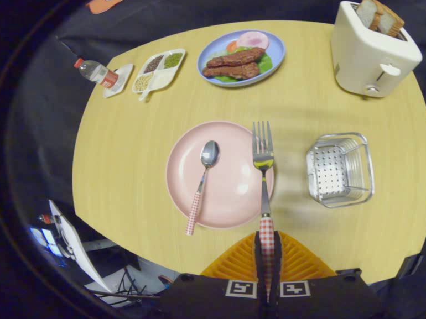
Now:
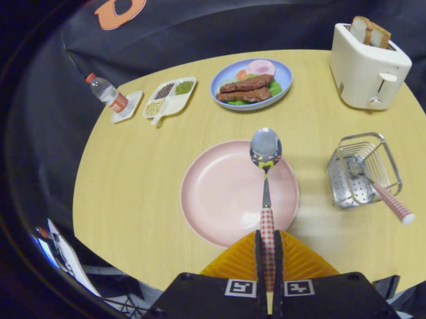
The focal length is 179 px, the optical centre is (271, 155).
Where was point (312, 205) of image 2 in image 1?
[287, 190]
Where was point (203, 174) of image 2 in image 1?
[188, 154]
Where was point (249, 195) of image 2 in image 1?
[232, 176]
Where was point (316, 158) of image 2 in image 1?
[299, 143]
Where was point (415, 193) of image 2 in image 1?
[394, 192]
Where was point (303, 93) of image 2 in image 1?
[295, 69]
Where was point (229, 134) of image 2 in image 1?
[214, 111]
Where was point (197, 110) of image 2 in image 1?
[184, 84]
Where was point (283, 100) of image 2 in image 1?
[272, 77]
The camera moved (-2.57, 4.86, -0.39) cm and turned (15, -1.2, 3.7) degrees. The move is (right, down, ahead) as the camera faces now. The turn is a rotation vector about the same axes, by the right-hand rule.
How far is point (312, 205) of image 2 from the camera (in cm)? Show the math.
Same point in image 1: (287, 190)
Lens distortion: too large to triangulate
Depth ≈ 27.5 cm
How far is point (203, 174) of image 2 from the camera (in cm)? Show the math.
Same point in image 1: (188, 154)
Lens distortion: too large to triangulate
Depth ≈ 30.8 cm
